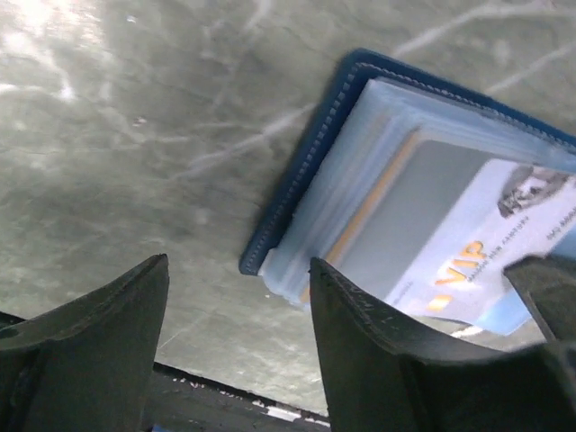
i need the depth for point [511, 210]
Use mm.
It's 150 mm away.
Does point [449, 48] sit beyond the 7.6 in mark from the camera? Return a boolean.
false
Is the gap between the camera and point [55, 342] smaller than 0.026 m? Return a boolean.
false
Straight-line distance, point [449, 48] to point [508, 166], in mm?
About 44 mm apart.
